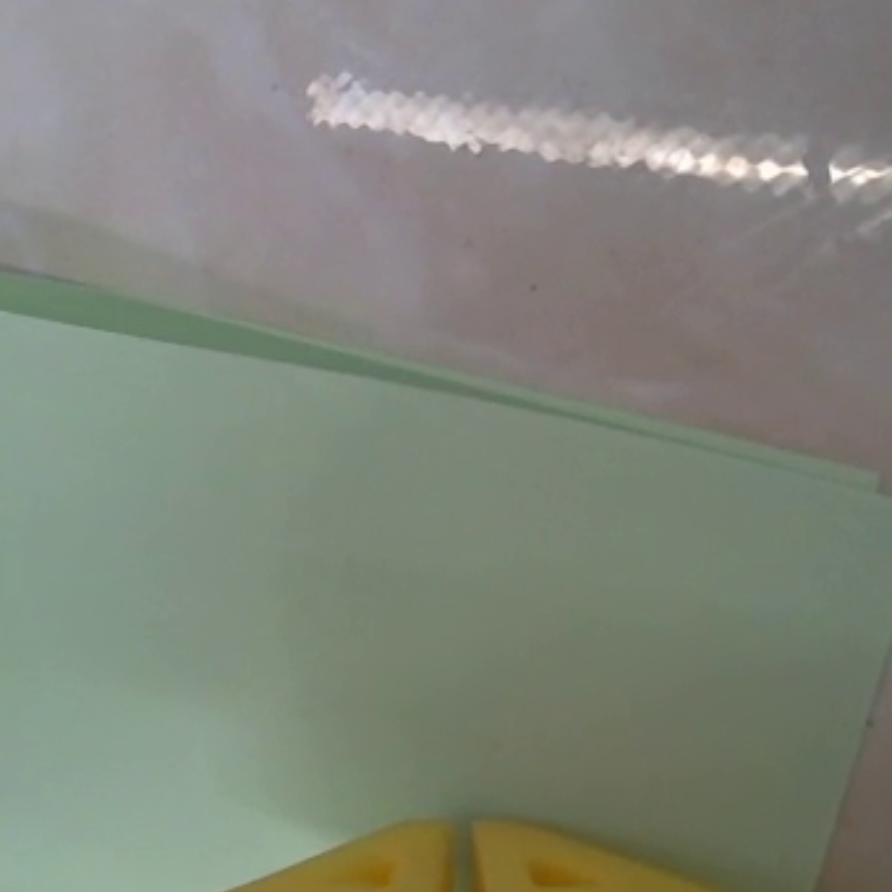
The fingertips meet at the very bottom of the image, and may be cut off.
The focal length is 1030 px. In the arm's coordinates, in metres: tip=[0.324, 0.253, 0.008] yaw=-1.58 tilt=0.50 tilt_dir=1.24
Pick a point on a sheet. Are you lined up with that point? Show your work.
Sheet: pixel (383, 600)
Where the gripper would land: (468, 868)
Gap right in the image ≈ -0.007 m
Gap up in the image ≈ 0.025 m
Image right, in the arm's axes = (cos(yaw), sin(yaw)) = (cos(-1.58), sin(-1.58)) = (-0.009, -1.000)
Image up, in the arm's axes = (-sin(yaw), cos(yaw)) = (1.000, -0.009)
Move = gap right × image right + gap up × image up = -0.007 × (-0.009, -1.000) + 0.025 × (1.000, -0.009) = (0.025, 0.007) m
New position = tip + move = (0.324, 0.253) + (0.025, 0.007) = (0.349, 0.260) m
Distance to move = √(0.025² + 0.007²) = 0.026 m
Lined up (within 0.02 m)? 0.026 ≥ 0.02, so no
